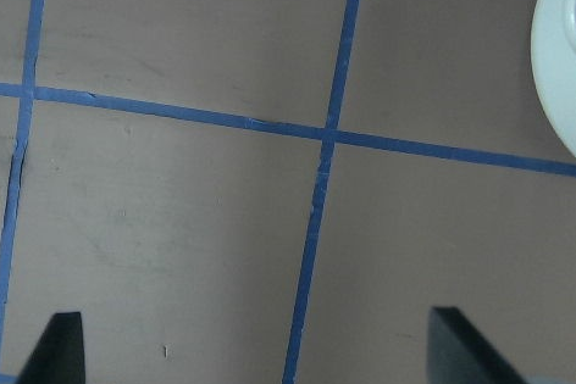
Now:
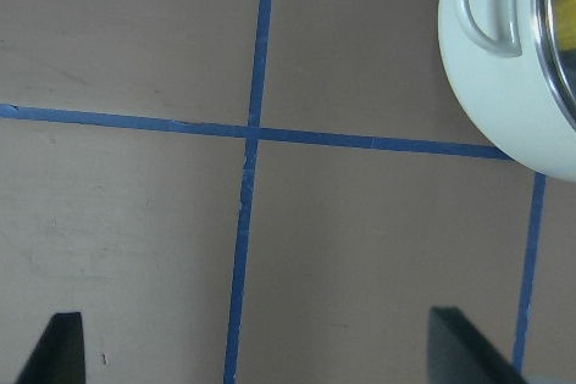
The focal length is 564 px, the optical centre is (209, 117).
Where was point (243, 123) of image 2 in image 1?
[320, 125]
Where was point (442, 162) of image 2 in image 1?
[523, 178]
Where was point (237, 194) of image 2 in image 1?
[309, 196]
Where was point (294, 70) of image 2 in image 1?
[377, 73]
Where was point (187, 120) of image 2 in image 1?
[263, 118]
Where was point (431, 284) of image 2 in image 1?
[501, 301]
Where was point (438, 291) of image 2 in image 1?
[508, 309]
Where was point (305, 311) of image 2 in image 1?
[370, 319]
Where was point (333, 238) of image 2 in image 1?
[404, 247]
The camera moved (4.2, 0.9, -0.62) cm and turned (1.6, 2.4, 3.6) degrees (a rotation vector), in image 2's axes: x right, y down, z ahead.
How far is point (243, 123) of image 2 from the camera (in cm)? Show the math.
Same point in image 1: (320, 125)
Lens distortion: small
With the camera's turn undone = (320, 125) rotated by (-1.6, -2.4, -3.6) degrees = (296, 134)
Shift in x = 296 - 243 = 53 px
Pixels from centre = 296 - 209 = 87 px
Depth = (focal length · move right - pixels from centre · move ahead) / shift = (564 · 4.2 - 87 · (-0.62)) / 53 = (2368.8 - (-53.94)) / 53 = 2422.74 / 53 = 45.7 cm
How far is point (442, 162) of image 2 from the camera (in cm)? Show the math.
Same point in image 1: (523, 178)
Lens distortion: small
With the camera's turn undone = (523, 178) rotated by (-1.6, -2.4, -3.6) degrees = (497, 174)
Shift in x = 497 - 442 = 55 px
Pixels from centre = 497 - 209 = 288 px
Depth = (focal length · move right - pixels from centre · move ahead) / shift = (564 · 4.2 - 288 · (-0.62)) / 55 = (2368.8 - (-178.56)) / 55 = 2547.36 / 55 = 46.3 cm
